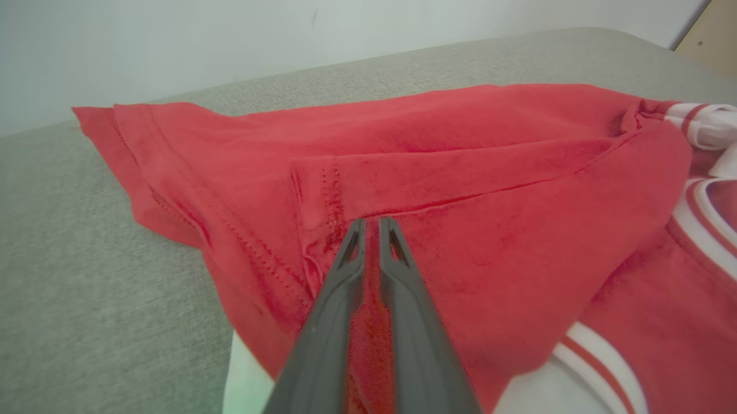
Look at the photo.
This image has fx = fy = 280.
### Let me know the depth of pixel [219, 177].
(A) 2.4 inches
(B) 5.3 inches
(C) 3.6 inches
B

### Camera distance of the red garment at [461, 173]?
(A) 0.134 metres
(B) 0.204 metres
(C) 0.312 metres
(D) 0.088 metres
A

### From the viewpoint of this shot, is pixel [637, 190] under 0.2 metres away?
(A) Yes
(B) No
A

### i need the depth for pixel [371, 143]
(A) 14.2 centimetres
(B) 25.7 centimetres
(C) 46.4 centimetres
A

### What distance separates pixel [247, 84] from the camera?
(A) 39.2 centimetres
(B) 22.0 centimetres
B

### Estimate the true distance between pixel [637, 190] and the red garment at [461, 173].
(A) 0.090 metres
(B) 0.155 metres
A

